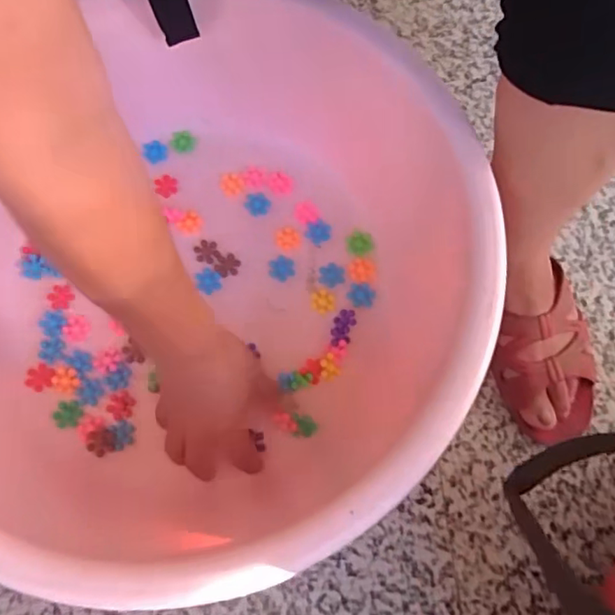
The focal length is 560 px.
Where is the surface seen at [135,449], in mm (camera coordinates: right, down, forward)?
(-162, 130, 526)

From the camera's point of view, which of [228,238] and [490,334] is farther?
[228,238]

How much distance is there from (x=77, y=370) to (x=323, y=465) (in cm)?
24.5

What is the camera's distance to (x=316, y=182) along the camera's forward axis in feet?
1.909

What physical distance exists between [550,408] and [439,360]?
0.613ft

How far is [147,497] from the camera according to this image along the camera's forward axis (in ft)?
1.671

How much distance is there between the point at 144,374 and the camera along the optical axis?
0.538 m

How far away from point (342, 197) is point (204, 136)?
0.165 metres

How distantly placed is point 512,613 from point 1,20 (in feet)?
1.830

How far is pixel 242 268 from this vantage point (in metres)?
0.562

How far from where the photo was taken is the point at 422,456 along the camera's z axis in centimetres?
36.2

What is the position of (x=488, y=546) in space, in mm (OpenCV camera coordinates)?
(156, 205, 515)

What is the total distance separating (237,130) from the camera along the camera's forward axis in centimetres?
58.4

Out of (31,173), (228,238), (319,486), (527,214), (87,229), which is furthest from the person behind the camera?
(228,238)

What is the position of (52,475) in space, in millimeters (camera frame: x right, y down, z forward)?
(-225, 145, 493)

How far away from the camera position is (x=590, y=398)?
1.756 feet

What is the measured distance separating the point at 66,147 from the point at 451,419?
0.280 metres

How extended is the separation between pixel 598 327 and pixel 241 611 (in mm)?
427

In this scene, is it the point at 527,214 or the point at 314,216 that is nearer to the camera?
the point at 527,214

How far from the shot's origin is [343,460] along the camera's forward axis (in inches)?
20.15

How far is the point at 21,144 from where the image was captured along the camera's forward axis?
9.70 inches

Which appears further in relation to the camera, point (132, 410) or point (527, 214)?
point (132, 410)

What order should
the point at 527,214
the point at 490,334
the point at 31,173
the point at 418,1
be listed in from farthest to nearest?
the point at 418,1 → the point at 527,214 → the point at 490,334 → the point at 31,173
